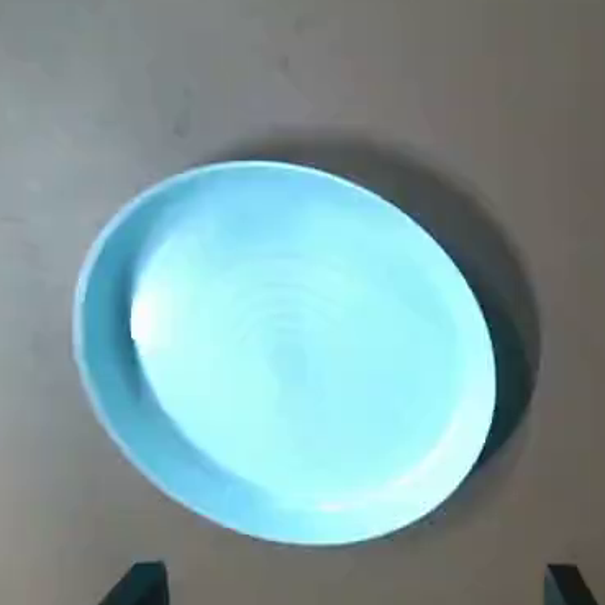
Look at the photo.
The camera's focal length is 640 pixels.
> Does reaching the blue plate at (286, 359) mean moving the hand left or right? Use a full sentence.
For alignment with the blue plate at (286, 359), the direction of travel is left.
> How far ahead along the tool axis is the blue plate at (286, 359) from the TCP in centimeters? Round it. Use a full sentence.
In the gripper's forward direction, the gap from the tips to the blue plate at (286, 359) measures 15 cm.
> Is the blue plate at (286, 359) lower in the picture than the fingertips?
No.
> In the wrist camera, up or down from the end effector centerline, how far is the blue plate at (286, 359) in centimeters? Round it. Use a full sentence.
In the gripper's frame, the blue plate at (286, 359) sits relative to its pointing line, up or down, at 3 cm up.
